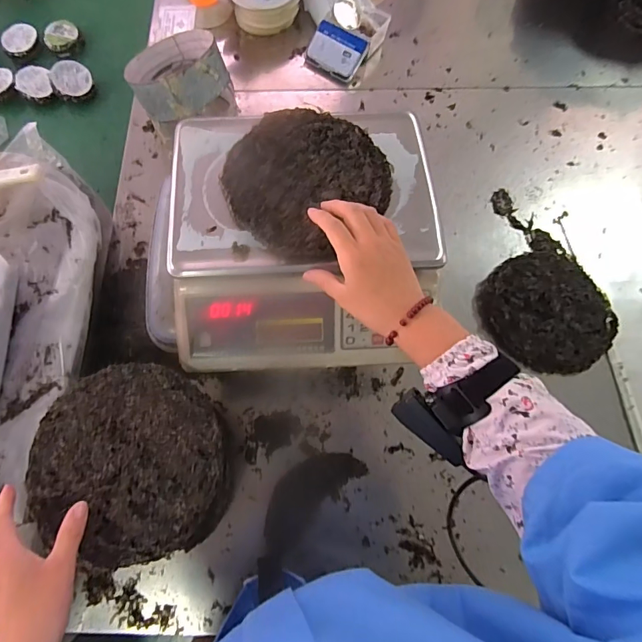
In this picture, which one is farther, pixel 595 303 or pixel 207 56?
pixel 595 303

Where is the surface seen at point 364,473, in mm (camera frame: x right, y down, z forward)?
(63, 234, 709)

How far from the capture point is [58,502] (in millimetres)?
429

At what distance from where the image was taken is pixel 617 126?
0.987 meters

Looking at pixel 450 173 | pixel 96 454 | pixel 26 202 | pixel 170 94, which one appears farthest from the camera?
pixel 450 173

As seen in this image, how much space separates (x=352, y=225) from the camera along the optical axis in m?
0.398

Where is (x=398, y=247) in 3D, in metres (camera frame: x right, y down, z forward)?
(0.071, -0.073, 0.410)

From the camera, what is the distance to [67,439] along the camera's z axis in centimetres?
45.3

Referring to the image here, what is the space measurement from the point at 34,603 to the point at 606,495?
1.410 ft

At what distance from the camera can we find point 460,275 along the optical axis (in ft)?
2.759

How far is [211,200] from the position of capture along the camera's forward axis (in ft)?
1.614

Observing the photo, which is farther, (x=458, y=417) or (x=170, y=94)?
(x=170, y=94)

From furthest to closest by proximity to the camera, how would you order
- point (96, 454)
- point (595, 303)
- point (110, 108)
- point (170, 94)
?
point (110, 108) → point (595, 303) → point (170, 94) → point (96, 454)

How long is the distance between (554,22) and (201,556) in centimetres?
180.8

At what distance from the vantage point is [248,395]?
728 mm

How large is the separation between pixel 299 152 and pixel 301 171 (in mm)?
28

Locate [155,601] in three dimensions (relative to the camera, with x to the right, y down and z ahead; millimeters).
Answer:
(-247, 404, 639)

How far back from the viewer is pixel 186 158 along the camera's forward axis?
0.511 m

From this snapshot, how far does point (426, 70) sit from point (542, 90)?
10.20 inches

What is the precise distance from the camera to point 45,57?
66.15 inches

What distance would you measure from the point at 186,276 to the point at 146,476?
222 millimetres

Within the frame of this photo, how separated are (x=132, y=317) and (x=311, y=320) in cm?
38.9
